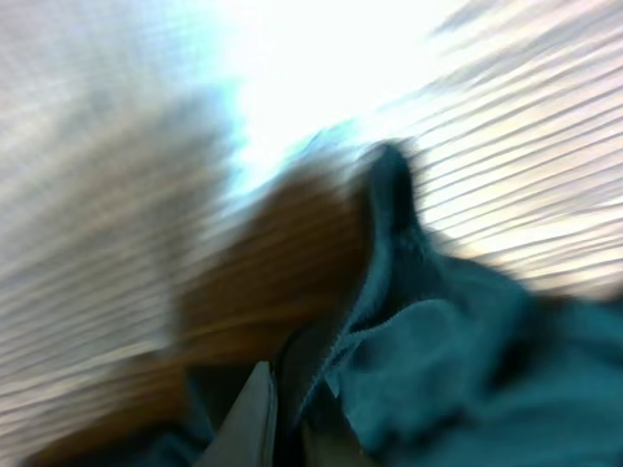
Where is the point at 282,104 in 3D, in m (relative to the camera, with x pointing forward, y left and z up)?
(0.200, 0.014, 0.061)

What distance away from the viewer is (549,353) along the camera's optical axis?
0.800ft

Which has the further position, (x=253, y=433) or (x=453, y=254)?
(x=453, y=254)

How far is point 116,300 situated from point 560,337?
0.243 meters

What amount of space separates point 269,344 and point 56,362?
0.107 meters

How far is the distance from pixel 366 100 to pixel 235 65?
65mm

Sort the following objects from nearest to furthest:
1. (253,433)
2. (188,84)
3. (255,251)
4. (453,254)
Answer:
(253,433) < (188,84) < (255,251) < (453,254)

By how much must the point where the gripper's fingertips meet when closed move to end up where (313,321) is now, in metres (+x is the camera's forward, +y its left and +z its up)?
(0.131, -0.007, -0.013)

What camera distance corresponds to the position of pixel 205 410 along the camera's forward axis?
0.218m

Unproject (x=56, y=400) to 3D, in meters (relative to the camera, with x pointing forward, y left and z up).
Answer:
(0.205, 0.130, -0.085)

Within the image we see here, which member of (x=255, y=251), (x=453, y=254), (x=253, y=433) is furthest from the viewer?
(x=453, y=254)

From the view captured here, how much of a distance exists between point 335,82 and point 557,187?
14.0cm

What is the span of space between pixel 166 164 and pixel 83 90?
47mm

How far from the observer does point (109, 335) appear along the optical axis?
20.5cm

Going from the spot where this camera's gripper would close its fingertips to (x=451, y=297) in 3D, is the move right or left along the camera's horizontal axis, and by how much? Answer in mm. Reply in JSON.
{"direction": "right", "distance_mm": 81}

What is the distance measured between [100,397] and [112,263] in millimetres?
72

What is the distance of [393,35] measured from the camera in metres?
0.204

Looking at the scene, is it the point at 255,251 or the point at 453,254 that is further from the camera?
the point at 453,254

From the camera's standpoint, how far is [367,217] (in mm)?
221

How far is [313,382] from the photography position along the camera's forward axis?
3.16 inches

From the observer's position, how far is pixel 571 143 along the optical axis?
238 mm

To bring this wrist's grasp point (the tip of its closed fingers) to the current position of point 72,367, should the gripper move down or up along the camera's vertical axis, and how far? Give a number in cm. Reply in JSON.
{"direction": "down", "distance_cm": 3.3}

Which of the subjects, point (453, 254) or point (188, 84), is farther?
point (453, 254)

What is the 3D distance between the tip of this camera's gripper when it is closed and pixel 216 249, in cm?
12.3

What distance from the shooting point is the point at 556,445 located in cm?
24.5

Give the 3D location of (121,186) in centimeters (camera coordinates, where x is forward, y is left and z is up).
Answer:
(19.1, 8.9, 2.2)

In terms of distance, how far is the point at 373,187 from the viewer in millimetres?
218
